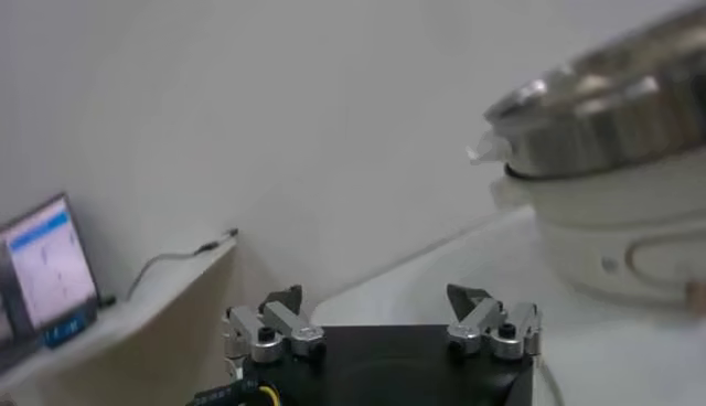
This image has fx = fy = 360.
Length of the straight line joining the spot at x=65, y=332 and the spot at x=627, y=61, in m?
0.838 m
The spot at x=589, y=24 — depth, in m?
0.622 m
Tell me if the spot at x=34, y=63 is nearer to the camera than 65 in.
yes
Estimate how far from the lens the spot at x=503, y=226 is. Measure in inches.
26.0 in
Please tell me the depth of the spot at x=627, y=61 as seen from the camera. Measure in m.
0.458 m
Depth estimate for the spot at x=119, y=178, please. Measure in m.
0.755 m
